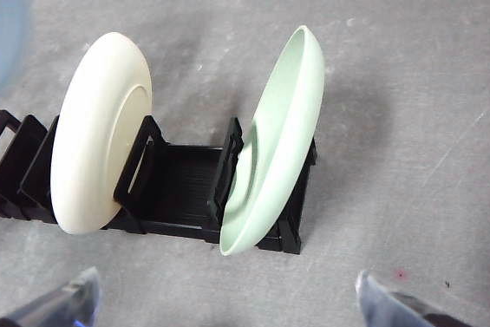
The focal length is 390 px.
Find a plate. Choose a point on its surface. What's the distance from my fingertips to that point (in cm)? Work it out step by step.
Where the fingertips would meet: at (230, 282), depth: about 13.4 cm
Plate: at (108, 95), depth: about 31.4 cm
Forward = object depth - fingertip depth = 31.4 - 13.4 = 18.0 cm
Right of the fingertips: about -9.7 cm
Down from the fingertips: about -11.5 cm
Total distance = sqrt(forward^2 + right^2 + down^2) = sqrt(18.0^2 + (-9.7)^2 + (-11.5)^2) = 23.5 cm
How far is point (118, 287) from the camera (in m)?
0.425
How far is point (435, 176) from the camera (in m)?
0.383
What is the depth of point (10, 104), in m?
0.642
